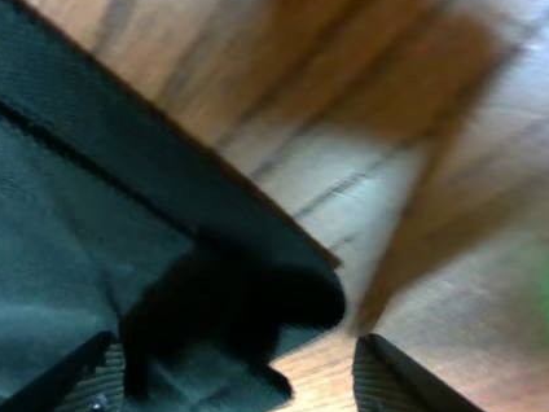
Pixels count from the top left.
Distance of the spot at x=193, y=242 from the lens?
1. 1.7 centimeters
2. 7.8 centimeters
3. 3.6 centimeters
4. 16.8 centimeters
2

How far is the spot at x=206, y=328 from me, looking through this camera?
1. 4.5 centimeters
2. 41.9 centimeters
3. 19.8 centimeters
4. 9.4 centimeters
4

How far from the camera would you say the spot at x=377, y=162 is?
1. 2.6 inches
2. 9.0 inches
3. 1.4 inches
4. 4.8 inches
1

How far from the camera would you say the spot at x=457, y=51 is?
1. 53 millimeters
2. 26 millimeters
1

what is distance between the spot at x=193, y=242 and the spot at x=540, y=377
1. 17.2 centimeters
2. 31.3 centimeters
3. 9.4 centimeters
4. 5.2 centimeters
3

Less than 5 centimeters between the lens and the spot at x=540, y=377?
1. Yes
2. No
2

